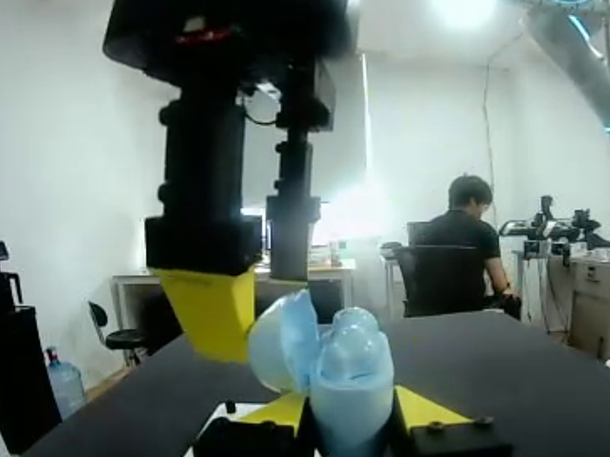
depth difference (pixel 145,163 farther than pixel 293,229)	2.59 metres
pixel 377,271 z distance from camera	2.67 metres
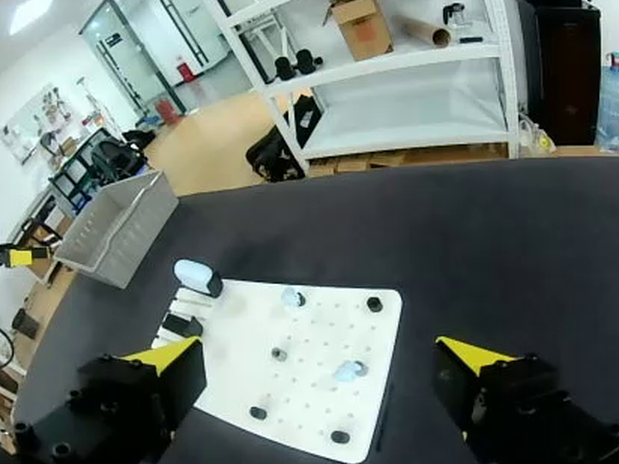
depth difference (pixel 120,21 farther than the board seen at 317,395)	2.77 metres
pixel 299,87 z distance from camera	1.38 metres
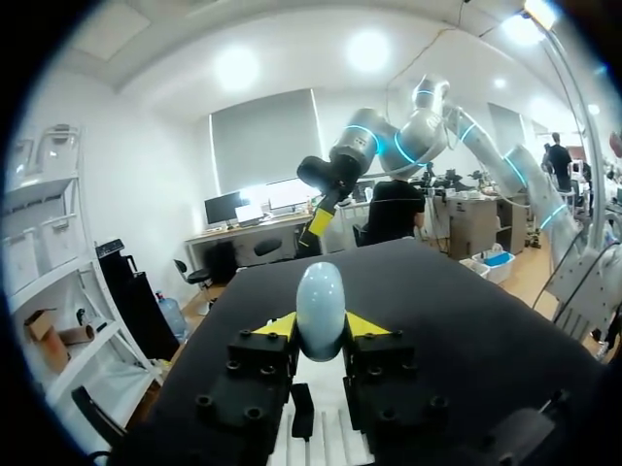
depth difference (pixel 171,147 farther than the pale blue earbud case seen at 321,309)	1.81 metres
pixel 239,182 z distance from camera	2.62 metres
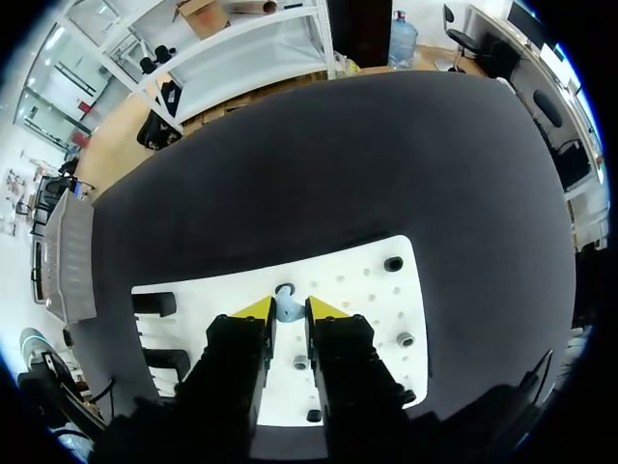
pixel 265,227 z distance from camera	0.17 metres
